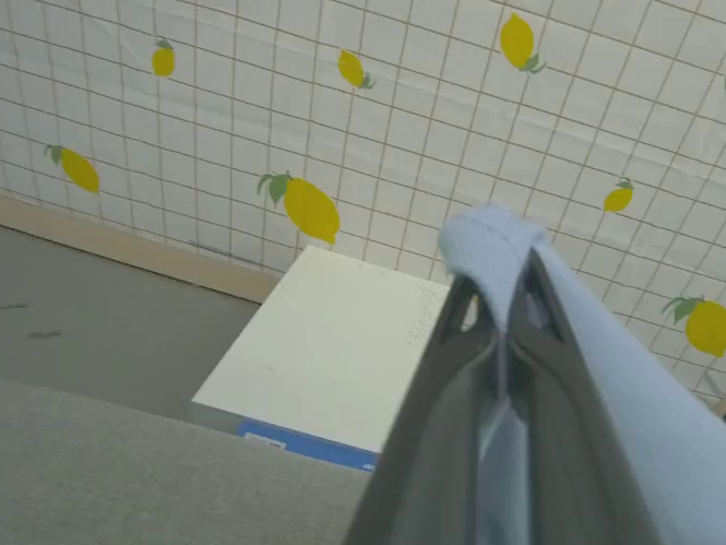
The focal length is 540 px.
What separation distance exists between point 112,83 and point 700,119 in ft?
2.368

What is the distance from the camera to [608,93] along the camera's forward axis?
543 mm

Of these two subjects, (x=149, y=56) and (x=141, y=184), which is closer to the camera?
(x=149, y=56)

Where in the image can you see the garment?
(665,399)

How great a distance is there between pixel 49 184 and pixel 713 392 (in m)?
1.035

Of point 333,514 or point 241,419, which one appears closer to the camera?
point 333,514

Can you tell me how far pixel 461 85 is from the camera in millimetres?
589

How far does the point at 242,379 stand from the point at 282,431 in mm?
78

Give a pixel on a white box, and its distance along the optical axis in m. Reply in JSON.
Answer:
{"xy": [326, 353], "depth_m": 0.652}

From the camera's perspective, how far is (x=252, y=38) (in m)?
0.632

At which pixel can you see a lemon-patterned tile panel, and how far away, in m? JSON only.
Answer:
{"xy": [437, 104], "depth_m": 0.610}

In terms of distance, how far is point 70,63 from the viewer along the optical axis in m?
0.726

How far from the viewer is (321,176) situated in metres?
0.715

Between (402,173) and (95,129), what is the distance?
1.377 feet

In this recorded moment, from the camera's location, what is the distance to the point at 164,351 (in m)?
0.811

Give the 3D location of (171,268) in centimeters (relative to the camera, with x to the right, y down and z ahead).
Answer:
(-28.6, -1.1, 89.4)

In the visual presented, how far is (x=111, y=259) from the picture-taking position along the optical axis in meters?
0.923

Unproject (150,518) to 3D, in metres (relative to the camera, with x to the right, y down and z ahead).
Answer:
(-0.093, 0.110, 0.270)

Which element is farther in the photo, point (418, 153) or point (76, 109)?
point (76, 109)

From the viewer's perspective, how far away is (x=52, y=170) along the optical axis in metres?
0.844
